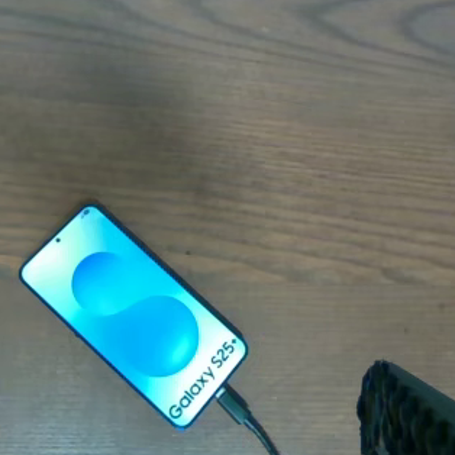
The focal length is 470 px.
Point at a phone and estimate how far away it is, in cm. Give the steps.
Pixel: (158, 332)
Opposite edges: (54, 236), (218, 389)
Apparent size = √((218 − 54)² + (389 − 236)²) = 224 px
Actual size ≈ 15.5 cm
Distance from the camera = focal length × actual size ÷ apparent size = 470 × 15.5 ÷ 224 = 32.5 cm
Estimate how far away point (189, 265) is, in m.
0.350
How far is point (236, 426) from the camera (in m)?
0.322
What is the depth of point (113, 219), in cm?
35.1
